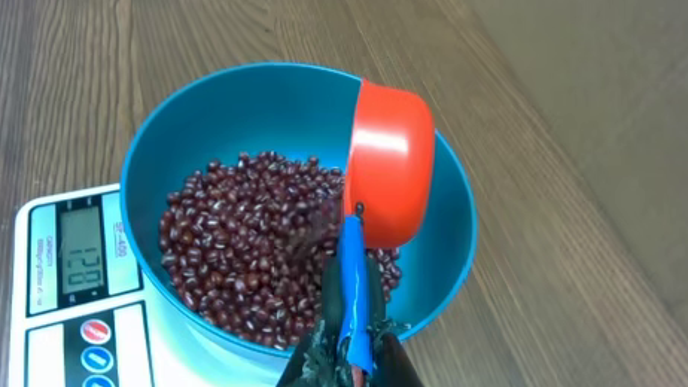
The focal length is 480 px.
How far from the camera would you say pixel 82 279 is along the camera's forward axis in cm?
26.8

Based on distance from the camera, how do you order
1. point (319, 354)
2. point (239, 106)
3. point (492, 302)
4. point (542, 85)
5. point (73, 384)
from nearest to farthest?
point (319, 354) < point (73, 384) < point (239, 106) < point (492, 302) < point (542, 85)

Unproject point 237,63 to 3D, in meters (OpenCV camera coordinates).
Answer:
(-0.091, -0.112, 0.417)

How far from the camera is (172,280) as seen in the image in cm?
23.5

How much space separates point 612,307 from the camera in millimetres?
362

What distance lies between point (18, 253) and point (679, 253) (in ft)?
1.463

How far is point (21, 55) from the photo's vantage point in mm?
366

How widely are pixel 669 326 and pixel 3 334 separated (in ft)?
1.450

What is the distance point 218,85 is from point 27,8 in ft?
0.819

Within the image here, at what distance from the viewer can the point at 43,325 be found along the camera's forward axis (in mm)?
251

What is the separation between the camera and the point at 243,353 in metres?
0.194

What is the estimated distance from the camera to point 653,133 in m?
0.372

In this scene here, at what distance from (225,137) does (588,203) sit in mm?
323

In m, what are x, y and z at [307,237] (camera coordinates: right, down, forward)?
(-0.020, 0.024, 0.274)

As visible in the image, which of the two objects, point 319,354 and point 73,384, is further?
point 73,384

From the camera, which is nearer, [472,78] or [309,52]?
[309,52]

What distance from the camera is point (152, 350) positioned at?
9.81 inches
